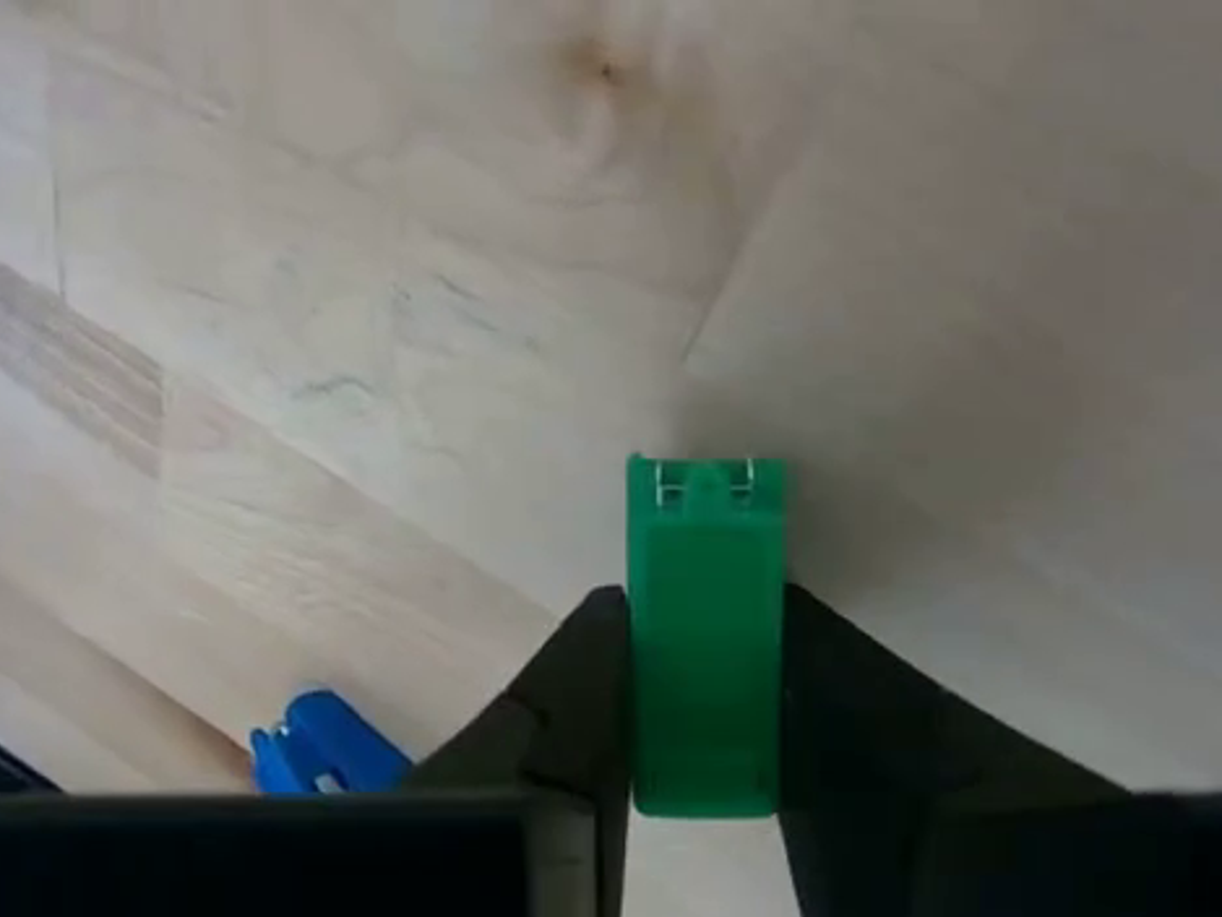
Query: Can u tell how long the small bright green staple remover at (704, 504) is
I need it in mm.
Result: Approximately 38 millimeters
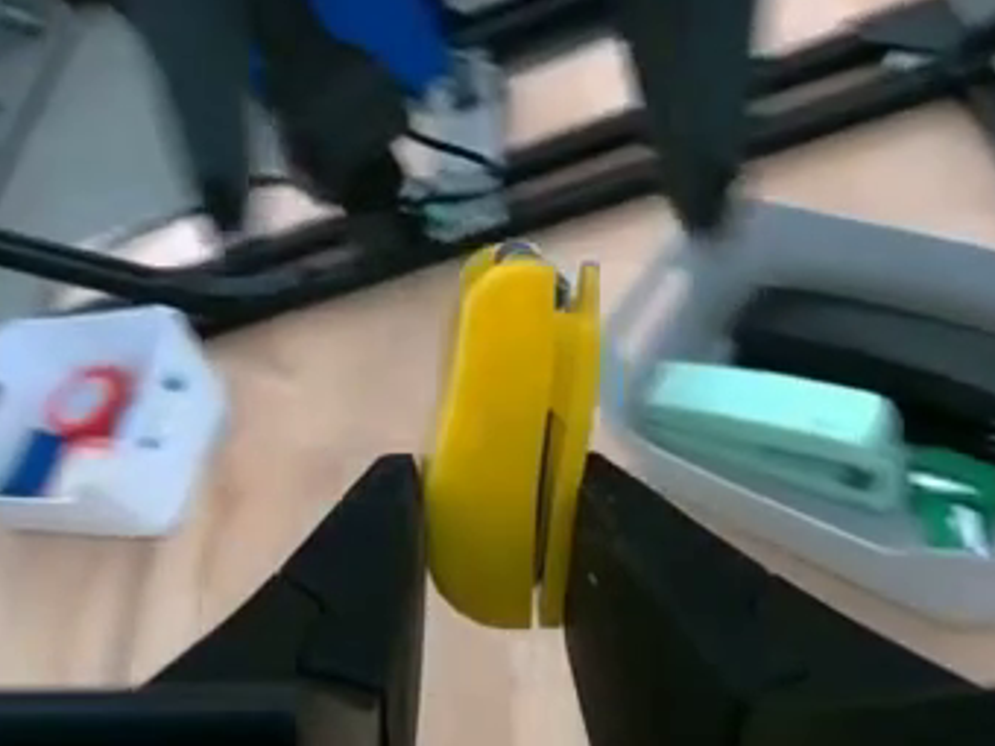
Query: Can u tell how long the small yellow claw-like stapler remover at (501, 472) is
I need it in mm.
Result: Approximately 36 millimeters
